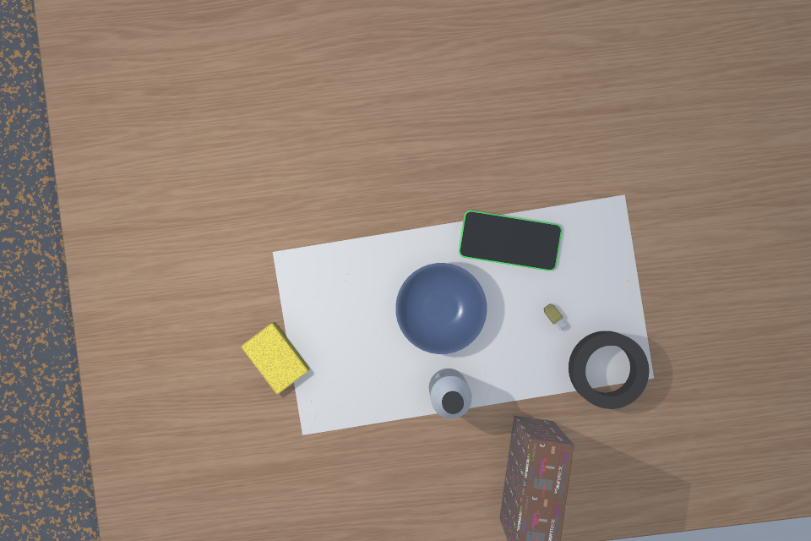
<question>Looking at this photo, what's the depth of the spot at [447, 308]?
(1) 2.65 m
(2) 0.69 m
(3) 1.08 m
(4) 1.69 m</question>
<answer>(4) 1.69 m</answer>
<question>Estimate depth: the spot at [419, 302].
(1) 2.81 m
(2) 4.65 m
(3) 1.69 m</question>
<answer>(3) 1.69 m</answer>
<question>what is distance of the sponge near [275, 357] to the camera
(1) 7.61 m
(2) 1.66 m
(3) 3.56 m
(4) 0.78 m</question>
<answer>(2) 1.66 m</answer>
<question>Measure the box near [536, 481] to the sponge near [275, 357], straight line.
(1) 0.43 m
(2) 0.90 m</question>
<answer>(1) 0.43 m</answer>
